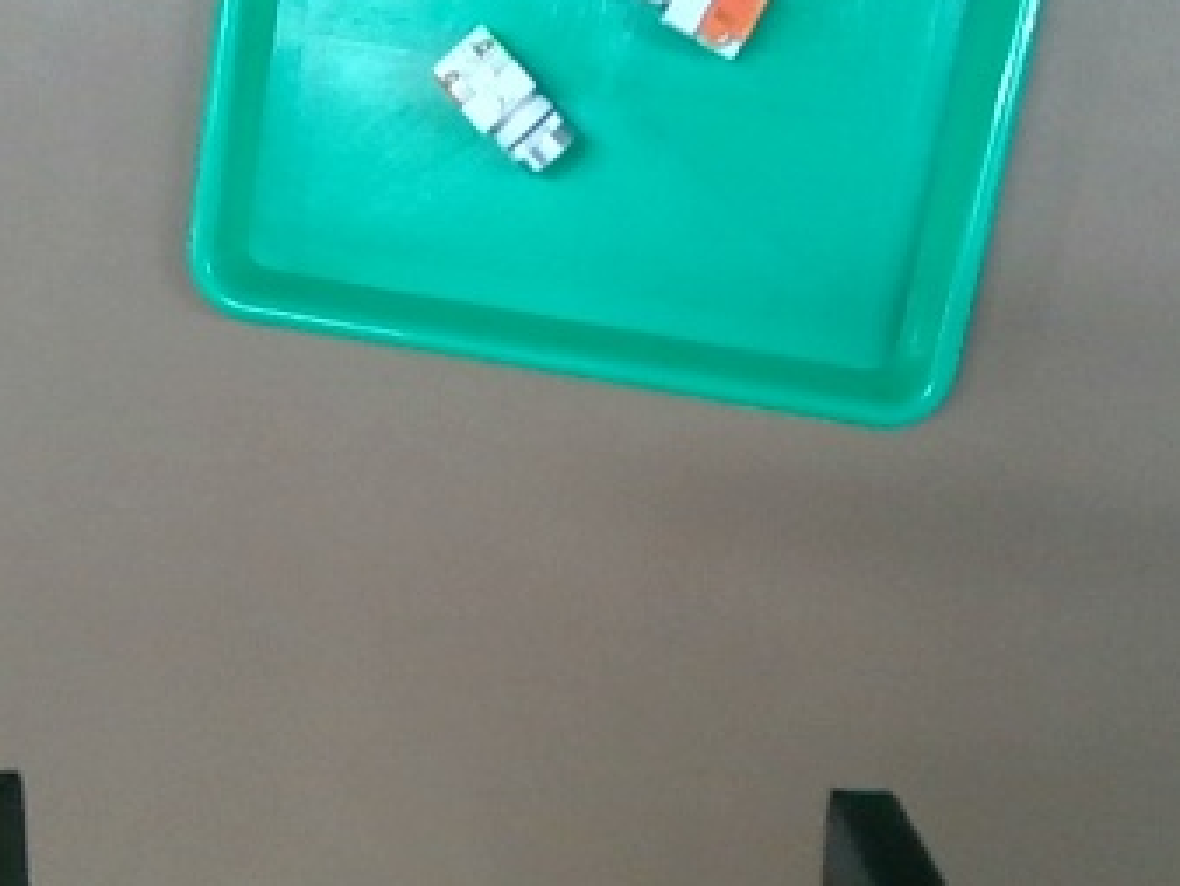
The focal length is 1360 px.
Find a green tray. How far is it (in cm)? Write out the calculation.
Location: (358, 166)
Edge pixels: (219, 6), (1010, 138)
Size in pixels = sqrt((1010 - 219)^2 + (138 - 6)^2) = 802 px
Physical size ≈ 33.6 cm
Distance from the camera = focal length * physical size / size in pixels = 1360 * 33.6 / 802 = 57.0 cm
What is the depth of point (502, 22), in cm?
59.0
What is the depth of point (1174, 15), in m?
0.579
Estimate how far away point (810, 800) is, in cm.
65.9
